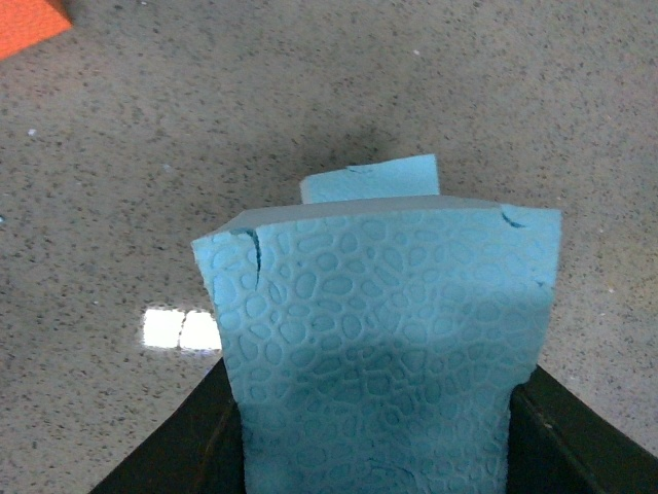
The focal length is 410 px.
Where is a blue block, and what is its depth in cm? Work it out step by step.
Pixel: (382, 321)
Endpoints: (222, 344), (541, 344)
Apparent span = 541 − 222 = 319 px
Actual span ≈ 5.4 cm
Depth = focal length × actual span ÷ apparent span = 410 × 5.4 ÷ 319 = 6.9 cm
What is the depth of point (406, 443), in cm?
7.1
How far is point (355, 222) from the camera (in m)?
0.065
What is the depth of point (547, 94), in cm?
25.0
